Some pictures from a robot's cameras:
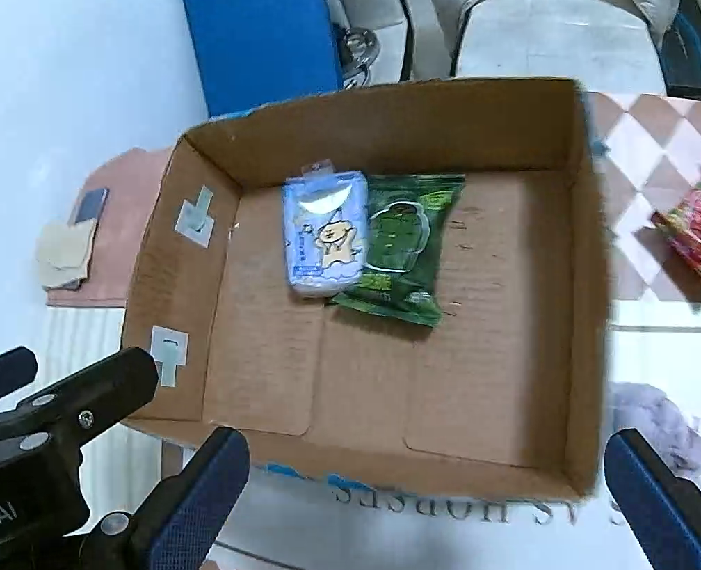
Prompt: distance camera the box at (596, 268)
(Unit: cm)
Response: 21.1 cm

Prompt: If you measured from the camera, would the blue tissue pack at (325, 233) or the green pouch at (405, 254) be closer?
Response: the green pouch

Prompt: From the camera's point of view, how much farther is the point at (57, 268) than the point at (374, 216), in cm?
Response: 22.9 cm

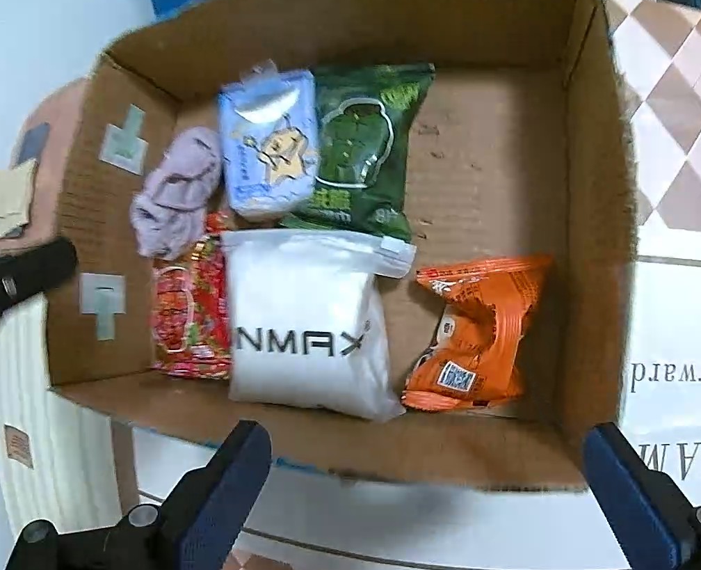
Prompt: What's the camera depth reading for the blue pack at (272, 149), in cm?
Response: 28.2 cm

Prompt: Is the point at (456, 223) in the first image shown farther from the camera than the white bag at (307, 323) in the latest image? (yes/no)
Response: yes

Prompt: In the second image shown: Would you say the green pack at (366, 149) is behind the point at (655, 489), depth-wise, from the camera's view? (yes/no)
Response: yes

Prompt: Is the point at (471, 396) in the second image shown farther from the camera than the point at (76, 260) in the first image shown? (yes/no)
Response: no

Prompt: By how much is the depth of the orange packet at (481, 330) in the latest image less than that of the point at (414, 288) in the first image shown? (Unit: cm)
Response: 8.3 cm

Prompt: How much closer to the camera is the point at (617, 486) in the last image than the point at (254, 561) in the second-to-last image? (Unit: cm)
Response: 25.7 cm

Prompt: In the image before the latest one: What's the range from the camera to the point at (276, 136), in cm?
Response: 34.2 cm

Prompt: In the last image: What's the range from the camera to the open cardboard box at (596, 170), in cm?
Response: 17.6 cm

